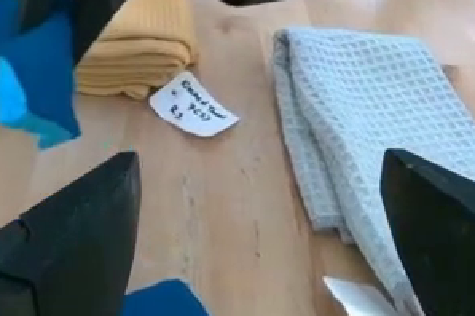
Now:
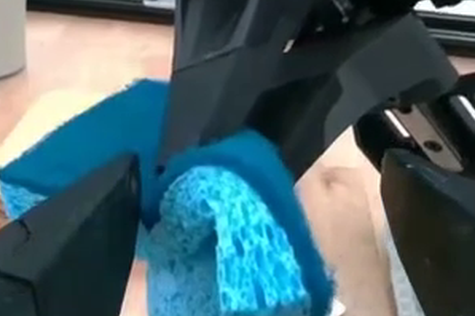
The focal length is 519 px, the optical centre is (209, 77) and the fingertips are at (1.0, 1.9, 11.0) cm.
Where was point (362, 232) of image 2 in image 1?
[254, 64]
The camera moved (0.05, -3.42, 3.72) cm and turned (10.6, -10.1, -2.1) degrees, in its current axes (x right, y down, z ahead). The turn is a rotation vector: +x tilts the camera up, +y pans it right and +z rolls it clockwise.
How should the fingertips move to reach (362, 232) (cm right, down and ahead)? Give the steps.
In image 1: (254, 64)
Lens distortion: small
With the camera's turn undone = (254, 64) rotated by (-10.6, 10.1, 2.1) degrees = (349, 166)
Disparity in y = 166 − 232 = -66 px
Pixels from centre = 166 − 77 = 89 px
Depth = (focal length × move down − pixels from centre × move ahead) ÷ disparity = (519 × (-3.42) − 89 × 3.72) ÷ (-66) = (-1774.98 − 331.08) ÷ (-66) = -2106.06 ÷ (-66) = 31.9 cm
Right of the camera = (x − centre x) × depth ÷ focal length = (362 − 209) × 31.9 ÷ 519 = 9.4 cm
Down from the camera = (y − centre y) × depth ÷ focal length = (232 − 77) × 31.9 ÷ 519 = 9.5 cm
From the fingertips = (right, down, depth) − fingertips = (9.4, 9.5, 31.9) − (1.0, 1.9, 11.0) = (8.4, 7.6, 20.9) cm
Between the fingers? no
